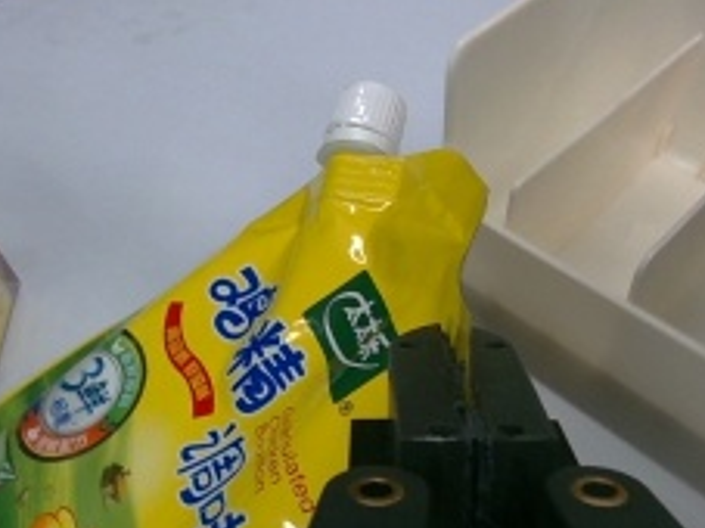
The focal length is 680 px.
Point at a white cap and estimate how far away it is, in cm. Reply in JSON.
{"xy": [368, 122], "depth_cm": 18.0}
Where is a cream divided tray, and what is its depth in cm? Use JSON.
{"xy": [681, 41], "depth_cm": 27.6}
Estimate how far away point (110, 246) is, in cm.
29.6
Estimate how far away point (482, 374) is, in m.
0.097
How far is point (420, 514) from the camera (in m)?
0.068
